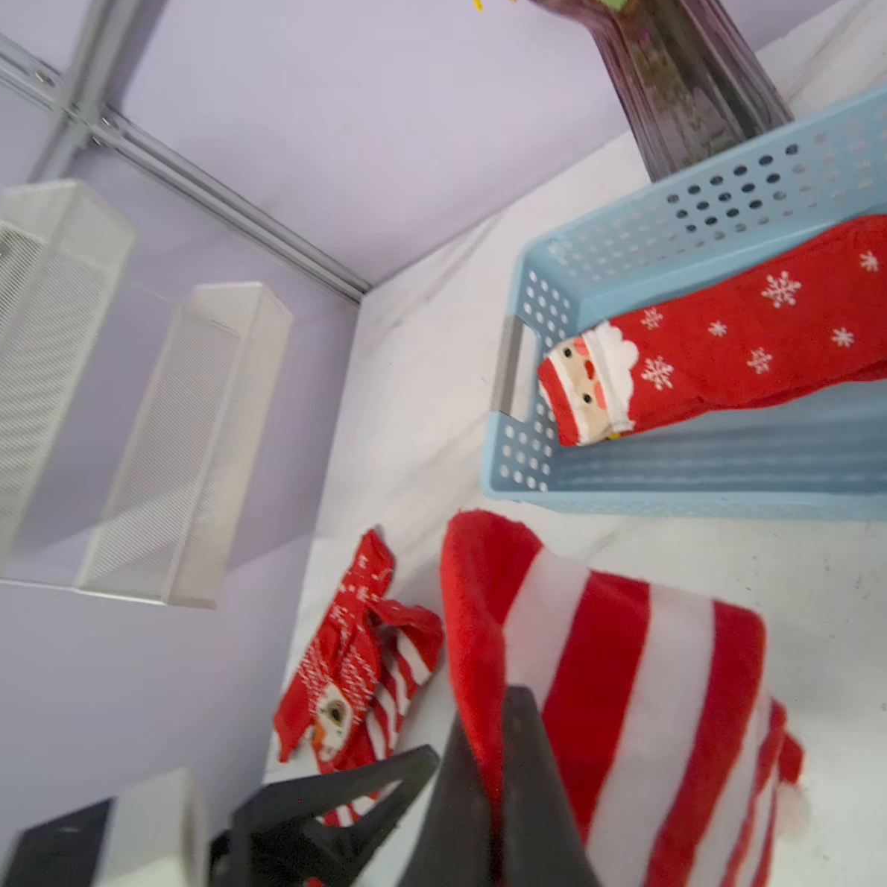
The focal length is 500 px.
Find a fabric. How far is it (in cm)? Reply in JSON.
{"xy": [841, 311], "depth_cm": 30.0}
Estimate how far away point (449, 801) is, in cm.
6.7
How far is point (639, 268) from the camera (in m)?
0.416
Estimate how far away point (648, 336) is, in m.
0.360
